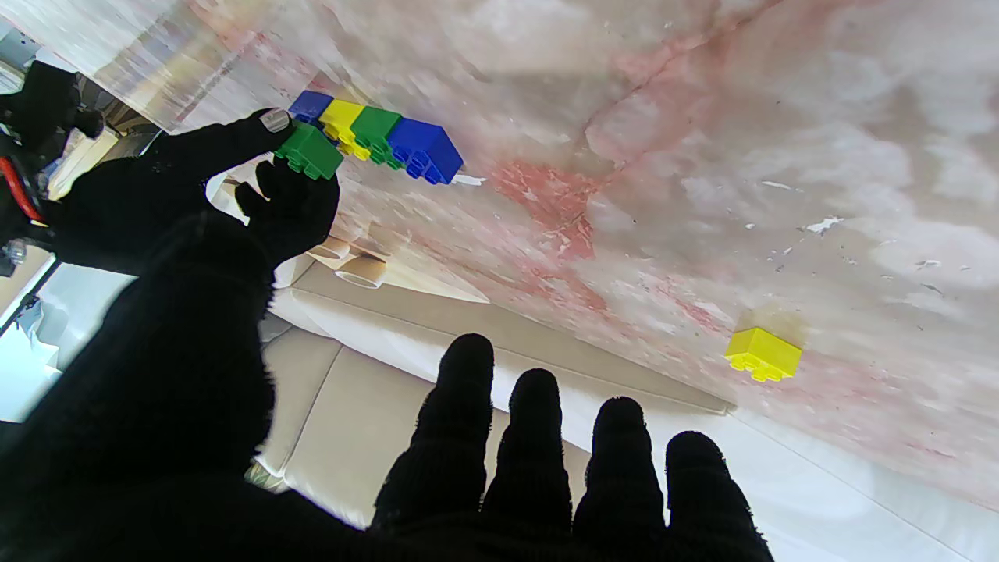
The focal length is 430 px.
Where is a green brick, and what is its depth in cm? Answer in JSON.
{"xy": [310, 153], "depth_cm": 26.8}
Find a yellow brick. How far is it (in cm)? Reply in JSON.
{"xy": [761, 353], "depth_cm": 26.9}
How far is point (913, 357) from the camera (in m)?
0.214
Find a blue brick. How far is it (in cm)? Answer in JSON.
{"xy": [421, 145], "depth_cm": 24.1}
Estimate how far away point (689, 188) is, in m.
0.185
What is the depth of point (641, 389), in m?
0.514
